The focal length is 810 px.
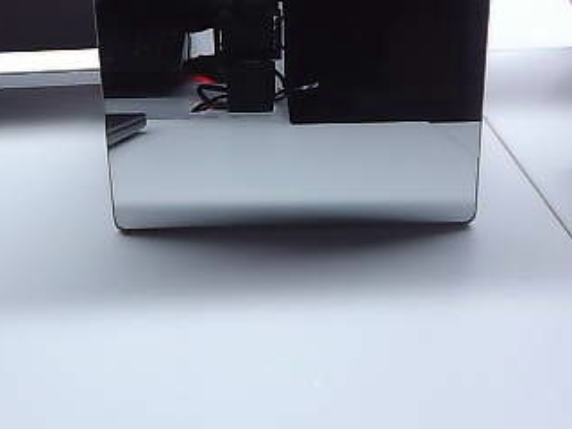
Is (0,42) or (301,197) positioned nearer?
(301,197)

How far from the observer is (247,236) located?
0.443m

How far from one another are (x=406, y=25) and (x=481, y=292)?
13.2 centimetres

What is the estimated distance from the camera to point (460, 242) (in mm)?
438

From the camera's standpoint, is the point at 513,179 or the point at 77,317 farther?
the point at 513,179

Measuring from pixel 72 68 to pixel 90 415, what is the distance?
41.7 centimetres

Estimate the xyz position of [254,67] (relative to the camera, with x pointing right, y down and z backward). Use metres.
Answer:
(-0.015, -0.074, -0.403)

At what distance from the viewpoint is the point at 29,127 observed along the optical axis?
0.569 meters

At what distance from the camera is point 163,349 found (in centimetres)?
36.0

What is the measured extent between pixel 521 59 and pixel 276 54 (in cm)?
34.0

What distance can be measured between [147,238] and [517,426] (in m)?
0.210

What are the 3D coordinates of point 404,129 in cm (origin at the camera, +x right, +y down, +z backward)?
(6.1, -4.4, -42.5)

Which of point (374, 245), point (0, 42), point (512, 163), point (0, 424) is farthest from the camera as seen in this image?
point (0, 42)

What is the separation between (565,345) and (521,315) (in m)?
0.024

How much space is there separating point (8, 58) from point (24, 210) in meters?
0.248

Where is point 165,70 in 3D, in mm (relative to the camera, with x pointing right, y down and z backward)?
(-60, -72, -401)

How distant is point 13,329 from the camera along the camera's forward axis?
371mm

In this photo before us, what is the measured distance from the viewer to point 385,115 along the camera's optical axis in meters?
0.421

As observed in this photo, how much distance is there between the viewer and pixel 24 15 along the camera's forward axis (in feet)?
2.051

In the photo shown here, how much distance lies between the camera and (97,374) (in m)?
0.345

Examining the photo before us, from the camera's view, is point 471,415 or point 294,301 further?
point 294,301

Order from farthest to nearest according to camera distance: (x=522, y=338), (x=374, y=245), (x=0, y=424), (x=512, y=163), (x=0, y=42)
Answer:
1. (x=0, y=42)
2. (x=512, y=163)
3. (x=374, y=245)
4. (x=522, y=338)
5. (x=0, y=424)

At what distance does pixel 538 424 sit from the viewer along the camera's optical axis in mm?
327
